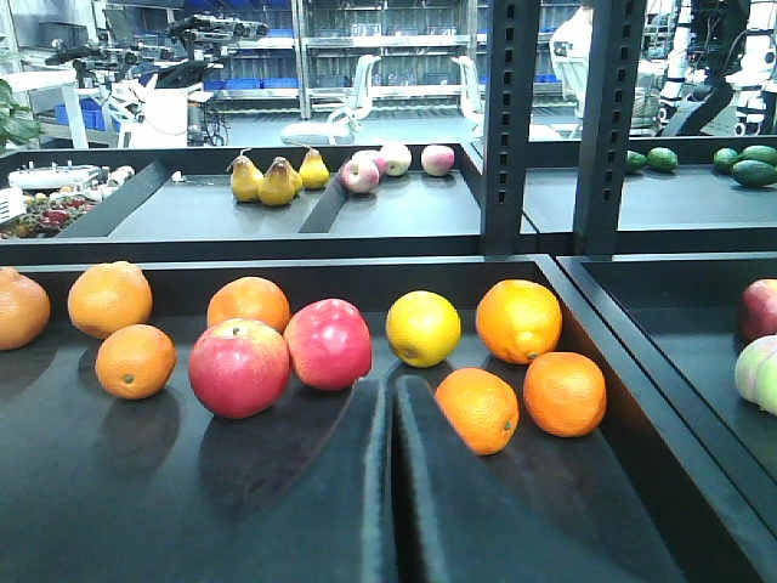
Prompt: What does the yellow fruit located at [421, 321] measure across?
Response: 8.2 cm

